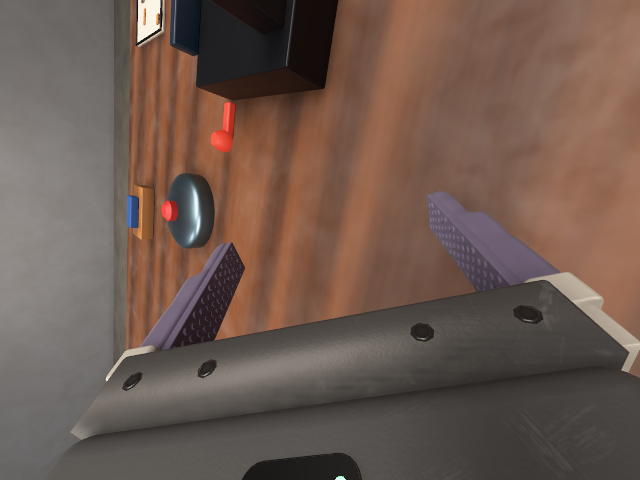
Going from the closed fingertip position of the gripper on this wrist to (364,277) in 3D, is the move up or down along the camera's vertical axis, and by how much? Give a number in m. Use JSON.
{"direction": "down", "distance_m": 0.033}

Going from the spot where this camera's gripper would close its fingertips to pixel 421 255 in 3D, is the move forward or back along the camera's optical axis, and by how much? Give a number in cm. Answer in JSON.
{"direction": "forward", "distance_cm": 3.0}

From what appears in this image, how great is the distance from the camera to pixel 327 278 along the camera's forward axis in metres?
0.238

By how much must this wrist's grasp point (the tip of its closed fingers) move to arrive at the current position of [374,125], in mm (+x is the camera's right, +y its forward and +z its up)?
(36, 48, 83)

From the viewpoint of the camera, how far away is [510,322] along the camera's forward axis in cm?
5.3

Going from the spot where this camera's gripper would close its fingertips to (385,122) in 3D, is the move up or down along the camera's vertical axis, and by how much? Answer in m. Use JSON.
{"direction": "up", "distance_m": 0.083}

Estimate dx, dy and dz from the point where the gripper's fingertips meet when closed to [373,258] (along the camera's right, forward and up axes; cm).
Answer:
(3.7, 5.4, -1.8)

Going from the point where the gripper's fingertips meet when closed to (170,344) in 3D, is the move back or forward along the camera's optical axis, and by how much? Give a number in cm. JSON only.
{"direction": "back", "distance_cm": 5.8}

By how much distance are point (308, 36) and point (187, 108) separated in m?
0.280

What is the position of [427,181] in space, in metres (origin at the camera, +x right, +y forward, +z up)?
(0.072, 0.177, 0.039)

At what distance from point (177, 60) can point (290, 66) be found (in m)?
0.333

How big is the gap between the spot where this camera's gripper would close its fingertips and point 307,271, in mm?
108

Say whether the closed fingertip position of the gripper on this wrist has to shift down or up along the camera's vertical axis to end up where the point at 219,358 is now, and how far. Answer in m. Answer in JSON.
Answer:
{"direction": "down", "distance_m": 0.032}

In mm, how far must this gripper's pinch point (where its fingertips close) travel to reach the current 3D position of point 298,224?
110

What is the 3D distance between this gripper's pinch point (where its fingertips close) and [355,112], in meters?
0.116

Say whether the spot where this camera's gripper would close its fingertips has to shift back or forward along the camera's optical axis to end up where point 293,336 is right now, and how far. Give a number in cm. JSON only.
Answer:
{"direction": "back", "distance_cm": 8.8}

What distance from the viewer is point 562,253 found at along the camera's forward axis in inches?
5.33

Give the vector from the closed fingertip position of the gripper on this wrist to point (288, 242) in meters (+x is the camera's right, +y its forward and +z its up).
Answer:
(-0.037, 0.117, -0.006)

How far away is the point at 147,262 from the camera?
0.559m
